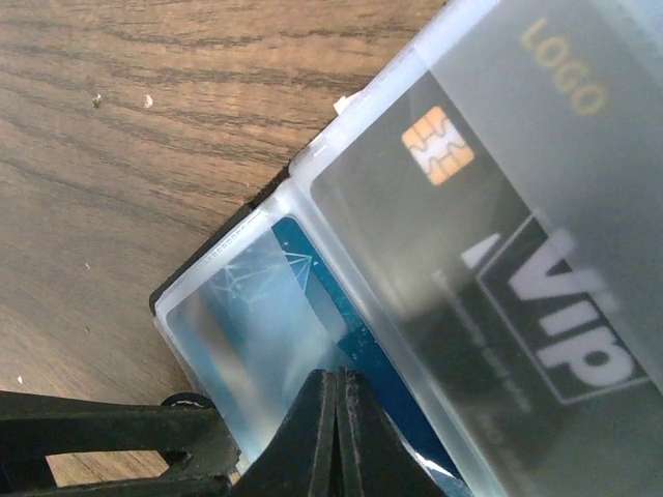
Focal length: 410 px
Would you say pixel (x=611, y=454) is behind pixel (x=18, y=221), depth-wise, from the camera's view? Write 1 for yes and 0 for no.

0

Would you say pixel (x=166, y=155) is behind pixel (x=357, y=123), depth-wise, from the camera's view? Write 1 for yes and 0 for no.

1

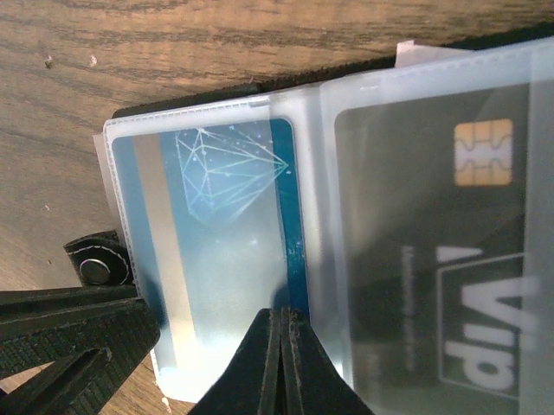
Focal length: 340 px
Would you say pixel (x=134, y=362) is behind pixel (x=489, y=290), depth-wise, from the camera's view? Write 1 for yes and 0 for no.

1

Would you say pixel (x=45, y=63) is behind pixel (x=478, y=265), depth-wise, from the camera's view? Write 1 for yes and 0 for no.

1

